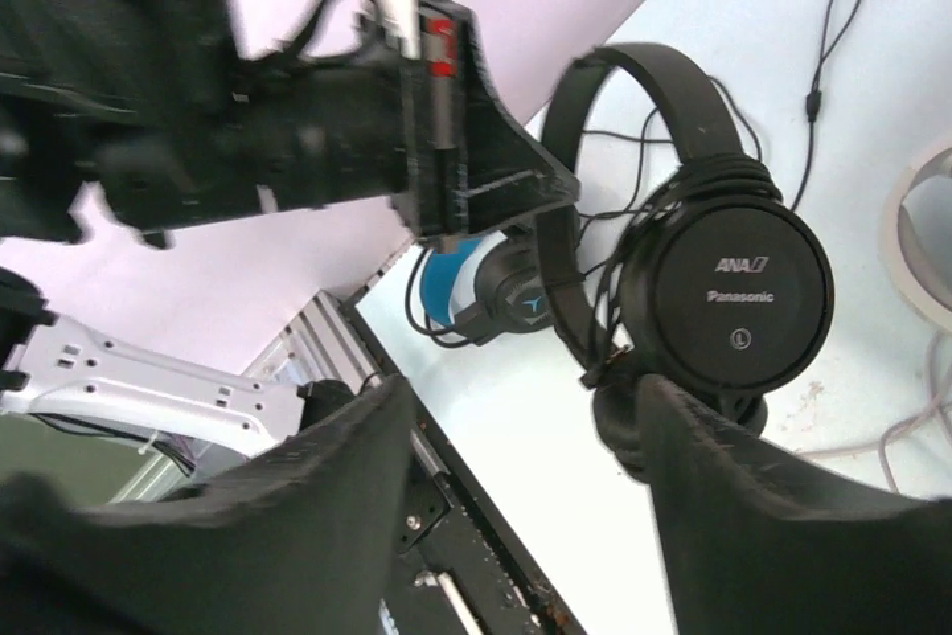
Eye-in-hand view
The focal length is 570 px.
Prompt: If someone meant to list the blue-banded headphones at (507, 310) and the black headphones at (721, 294) from right to left but mistakenly went left to right, which would they name first, the blue-banded headphones at (507, 310) or the black headphones at (721, 294)?
Response: the blue-banded headphones

Prompt: If this photo were flipped horizontally, would the black headphones at (721, 294) appear on the right or left side of the gripper?
Response: left

